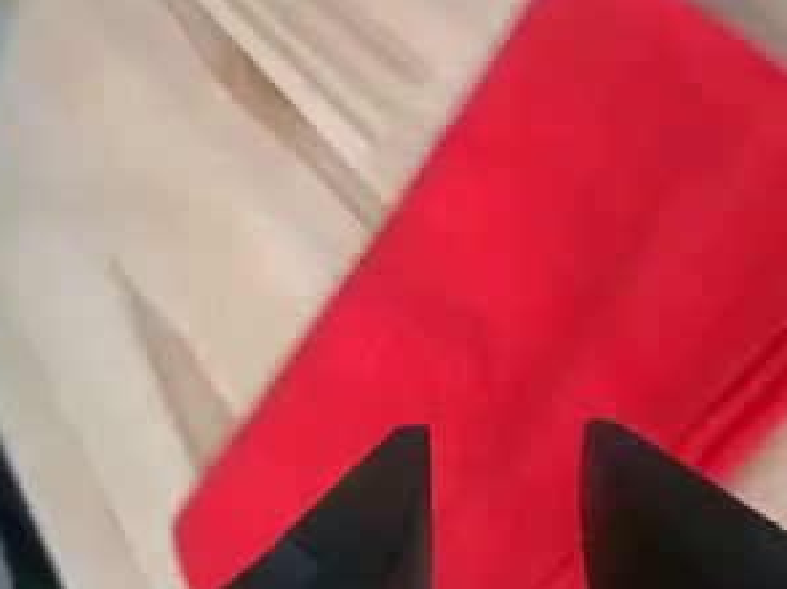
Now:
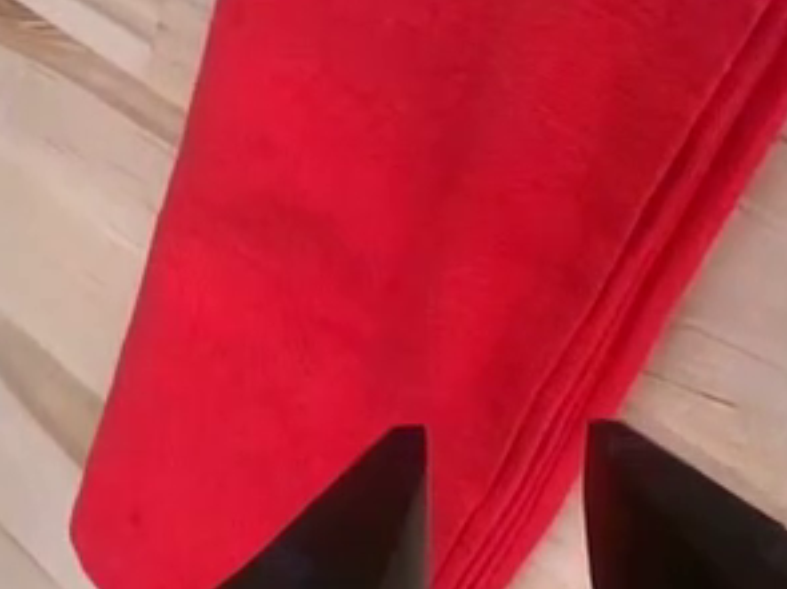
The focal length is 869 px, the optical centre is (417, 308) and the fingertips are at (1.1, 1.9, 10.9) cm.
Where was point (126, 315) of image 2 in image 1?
[286, 355]
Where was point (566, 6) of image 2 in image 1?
[718, 207]
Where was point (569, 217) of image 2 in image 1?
[677, 366]
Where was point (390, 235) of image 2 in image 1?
[528, 342]
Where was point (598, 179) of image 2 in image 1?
[709, 342]
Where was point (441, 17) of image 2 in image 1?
[619, 188]
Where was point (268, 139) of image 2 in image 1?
[453, 243]
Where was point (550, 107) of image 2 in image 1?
[685, 277]
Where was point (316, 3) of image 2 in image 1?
[522, 152]
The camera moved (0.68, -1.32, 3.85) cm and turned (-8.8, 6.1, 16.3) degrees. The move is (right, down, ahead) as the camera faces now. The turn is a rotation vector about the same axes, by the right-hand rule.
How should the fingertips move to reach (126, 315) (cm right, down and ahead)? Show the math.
In image 1: (286, 355)
Lens distortion: small
Without the rotation = (286, 355) rotated by (8.8, -6.1, -16.3) degrees = (190, 272)
Parallax in x = 190 - 126 = 64 px
Pixels from centre = 190 - 417 = -227 px
Depth = (focal length * move right - pixels from centre * move ahead) / parallax = (869 * 0.68 - (-227) * 3.85) / 64 = (590.92 - (-873.95)) / 64 = 1464.87 / 64 = 22.9 cm
Right of the camera = (x - centre x) * depth / focal length = (126 - 417) * 22.9 / 869 = -7.7 cm
Down from the camera = (y - centre y) * depth / focal length = (315 - 308) * 22.9 / 869 = 0.2 cm
From the fingertips = (right, down, depth) - fingertips = (-7.7, 0.2, 22.9) - (1.1, 1.9, 10.9) = (-8.8, -1.7, 12.0) cm
If I closed now, would that point be between the fingertips? no
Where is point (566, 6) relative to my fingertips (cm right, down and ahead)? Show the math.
In image 1: (718, 207)
Lens distortion: small
Without the rotation = (718, 207) rotated by (8.8, -6.1, -16.3) degrees = (569, 6)
Parallax in x = 569 - 566 = 3 px, too small to triangulate
Estimated depth: about 14.3 cm
Right of the camera = (x - centre x) * depth / focal length = (566 - 417) * 14.3 / 869 = 2.5 cm
Down from the camera = (y - centre y) * depth / focal length = (6 - 308) * 14.3 / 869 = -5.0 cm
From the fingertips = (right, down, depth) - fingertips = (2.5, -5.0, 14.3) - (1.1, 1.9, 10.9) = (1.4, -6.9, 3.4) cm
If I closed now, would that point be between the fingertips? no
